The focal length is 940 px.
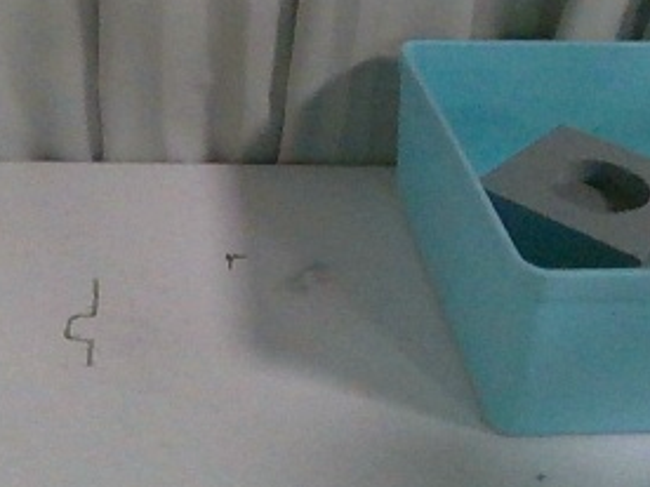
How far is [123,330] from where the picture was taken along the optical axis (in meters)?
0.50

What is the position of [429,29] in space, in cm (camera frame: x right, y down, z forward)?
(6.4, -13.4, 59.2)

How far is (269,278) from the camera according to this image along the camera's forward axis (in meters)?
0.54

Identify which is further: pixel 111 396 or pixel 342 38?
pixel 342 38

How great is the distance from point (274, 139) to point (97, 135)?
11.9cm

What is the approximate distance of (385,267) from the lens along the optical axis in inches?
22.07

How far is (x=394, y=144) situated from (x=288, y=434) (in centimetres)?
26.0

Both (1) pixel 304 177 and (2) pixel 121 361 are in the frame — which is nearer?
(2) pixel 121 361

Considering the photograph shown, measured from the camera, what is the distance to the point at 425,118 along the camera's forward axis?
529 millimetres

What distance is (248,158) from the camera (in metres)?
0.64

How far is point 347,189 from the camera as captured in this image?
627 millimetres

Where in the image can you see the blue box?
(625, 342)

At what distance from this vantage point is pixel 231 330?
505mm

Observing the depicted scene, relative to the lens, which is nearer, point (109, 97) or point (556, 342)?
point (556, 342)

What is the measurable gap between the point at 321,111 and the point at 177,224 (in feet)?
0.40

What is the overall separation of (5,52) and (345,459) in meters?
0.32

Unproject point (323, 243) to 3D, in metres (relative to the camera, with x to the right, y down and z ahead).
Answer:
(-0.002, -0.001, 0.575)

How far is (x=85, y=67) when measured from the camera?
0.58 meters
